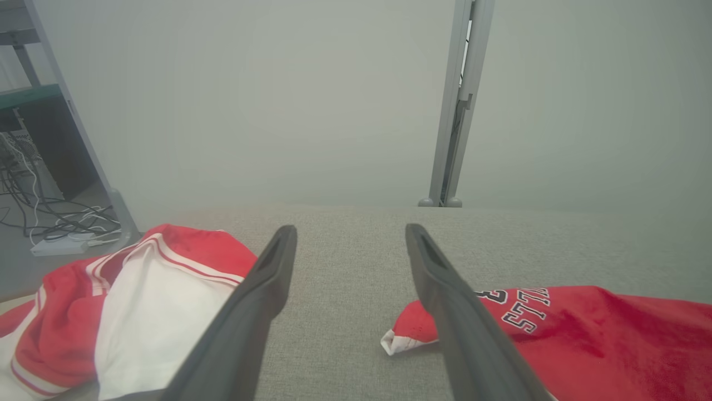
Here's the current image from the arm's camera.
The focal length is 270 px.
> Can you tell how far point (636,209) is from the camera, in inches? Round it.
27 in
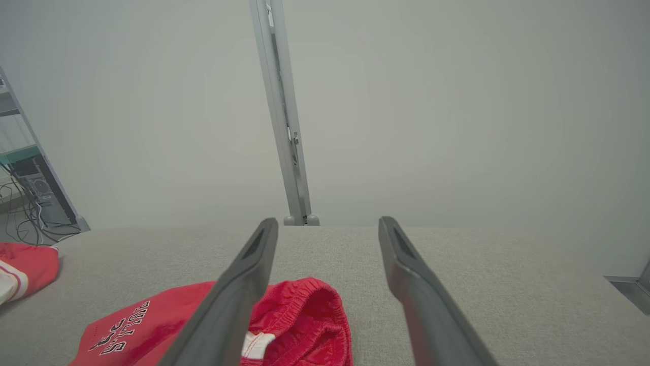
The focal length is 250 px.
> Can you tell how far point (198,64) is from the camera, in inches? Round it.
26 in
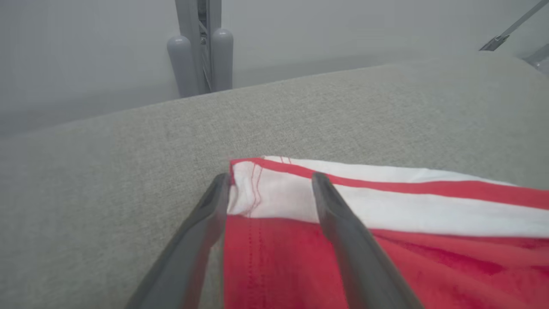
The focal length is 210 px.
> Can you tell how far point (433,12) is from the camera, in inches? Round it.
19 in
